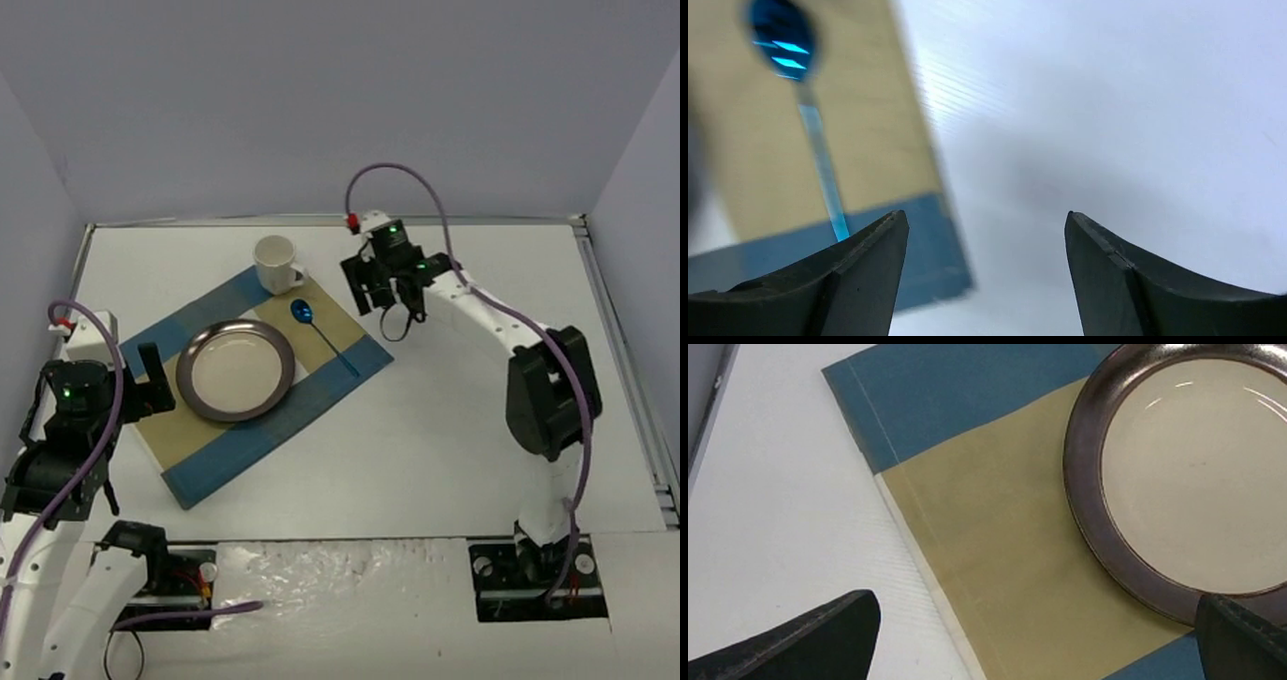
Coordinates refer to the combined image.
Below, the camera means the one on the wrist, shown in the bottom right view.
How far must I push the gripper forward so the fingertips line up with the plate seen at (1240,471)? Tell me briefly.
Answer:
197 millimetres from the fingertips.
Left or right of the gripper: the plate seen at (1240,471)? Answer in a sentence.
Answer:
The answer is right.
